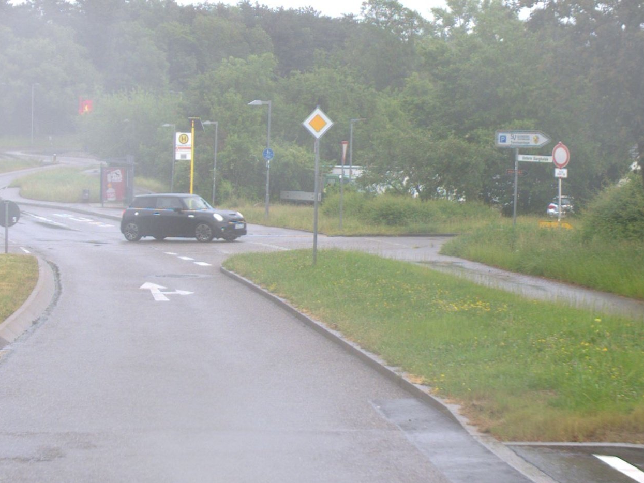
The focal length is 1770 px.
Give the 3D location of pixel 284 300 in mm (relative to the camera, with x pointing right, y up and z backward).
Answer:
(-596, -924, -28081)

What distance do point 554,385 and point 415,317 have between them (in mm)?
7745

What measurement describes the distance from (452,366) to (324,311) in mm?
8319

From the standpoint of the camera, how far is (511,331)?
60.0 ft

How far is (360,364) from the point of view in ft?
58.2

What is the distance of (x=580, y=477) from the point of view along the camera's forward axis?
1131 centimetres

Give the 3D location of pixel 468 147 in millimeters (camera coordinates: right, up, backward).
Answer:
(4960, 3167, -60068)

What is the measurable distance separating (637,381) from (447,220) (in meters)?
44.3

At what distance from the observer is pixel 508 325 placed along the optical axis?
62.7 feet

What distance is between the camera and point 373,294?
25309mm

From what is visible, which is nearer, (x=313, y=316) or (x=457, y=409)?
(x=457, y=409)

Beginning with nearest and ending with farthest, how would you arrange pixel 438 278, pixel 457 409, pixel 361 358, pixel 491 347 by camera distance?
pixel 457 409
pixel 491 347
pixel 361 358
pixel 438 278

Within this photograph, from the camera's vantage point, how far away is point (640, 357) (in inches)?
595

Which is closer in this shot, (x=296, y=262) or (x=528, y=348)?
(x=528, y=348)

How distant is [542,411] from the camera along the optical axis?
12369 millimetres

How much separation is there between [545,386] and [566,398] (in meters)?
0.23

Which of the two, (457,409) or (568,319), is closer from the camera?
(457,409)

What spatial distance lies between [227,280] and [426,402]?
18.9 m

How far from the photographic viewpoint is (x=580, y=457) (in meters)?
11.0

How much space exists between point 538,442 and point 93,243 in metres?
9.15

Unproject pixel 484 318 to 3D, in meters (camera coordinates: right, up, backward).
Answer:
(1.82, -0.85, -19.90)

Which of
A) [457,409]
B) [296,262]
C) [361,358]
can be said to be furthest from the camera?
[296,262]

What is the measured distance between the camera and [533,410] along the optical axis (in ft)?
40.6
